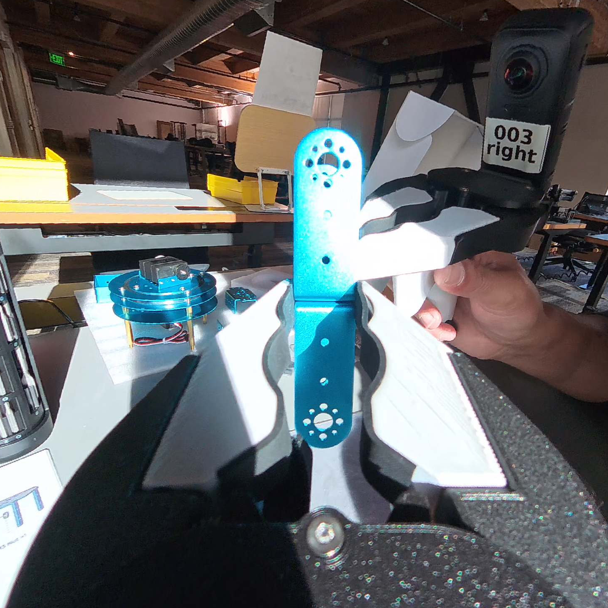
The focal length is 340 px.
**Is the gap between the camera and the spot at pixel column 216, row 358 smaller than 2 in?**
No

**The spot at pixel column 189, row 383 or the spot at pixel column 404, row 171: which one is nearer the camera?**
spot at pixel column 189, row 383

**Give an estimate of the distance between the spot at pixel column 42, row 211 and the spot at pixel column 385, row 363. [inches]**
50.9

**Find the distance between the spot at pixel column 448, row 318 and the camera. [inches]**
9.9

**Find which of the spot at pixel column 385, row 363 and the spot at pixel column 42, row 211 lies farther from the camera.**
spot at pixel column 42, row 211

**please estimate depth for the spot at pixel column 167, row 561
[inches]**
1.9

